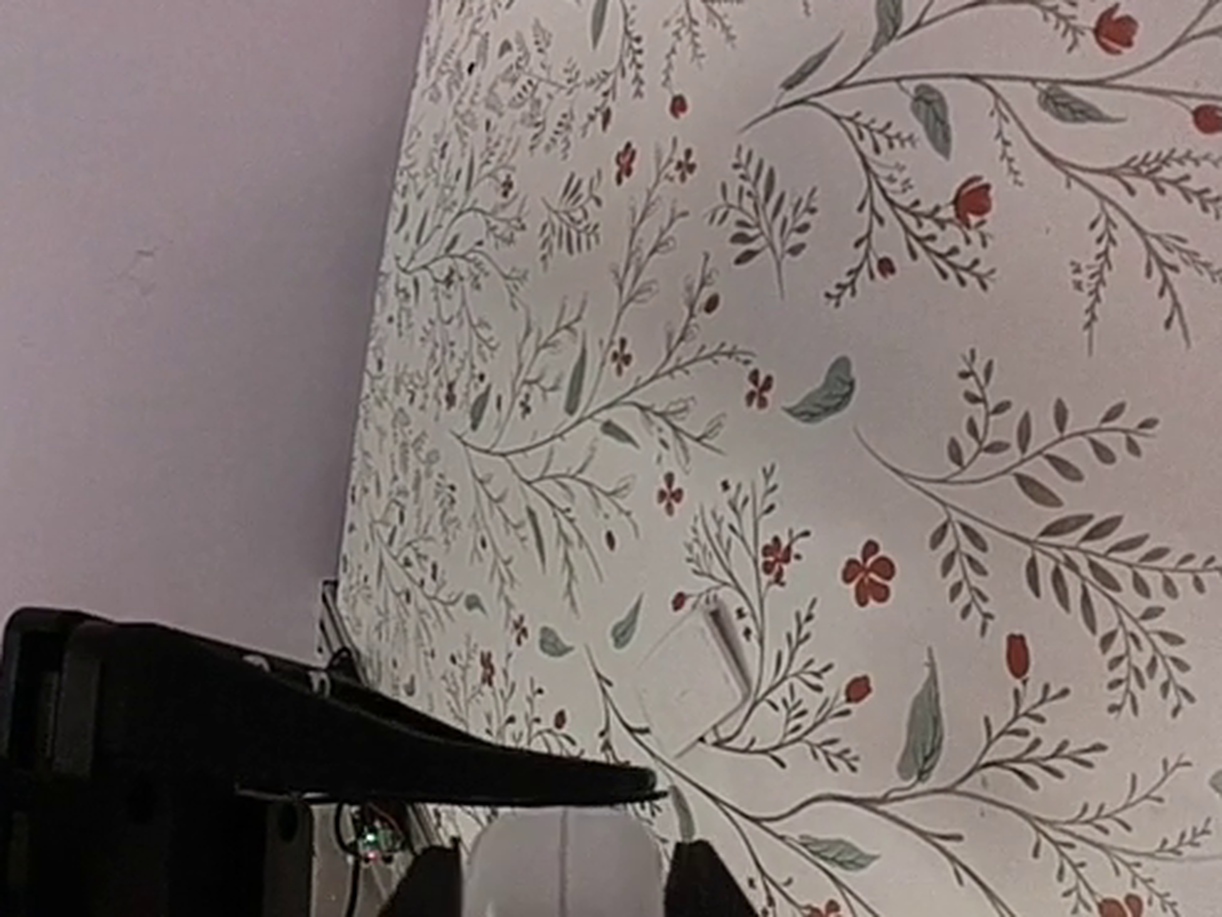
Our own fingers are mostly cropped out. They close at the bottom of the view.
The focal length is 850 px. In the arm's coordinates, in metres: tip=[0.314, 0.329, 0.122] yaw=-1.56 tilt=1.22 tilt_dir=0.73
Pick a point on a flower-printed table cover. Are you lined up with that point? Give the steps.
Flower-printed table cover: pixel (861, 286)
Spot straight below the gripper: (1049, 781)
Error right in the image ≈ -0.028 m
Error up in the image ≈ 0.125 m
Image right, in the arm's axes = (cos(yaw), sin(yaw)) = (cos(-1.56), sin(-1.56)) = (0.011, -1.000)
Image up, in the arm's axes = (-sin(yaw), cos(yaw)) = (1.000, 0.011)
Move = error right × image right + error up × image up = -0.028 × (0.011, -1.000) + 0.125 × (1.000, 0.011) = (0.125, 0.029) m
Goal = tip + move = (0.314, 0.329) + (0.125, 0.029) = (0.439, 0.358) m
Distance to move = √(0.125² + 0.029²) = 0.128 m
Lined up (within 0.02 m)? 0.128 ≥ 0.02, so no
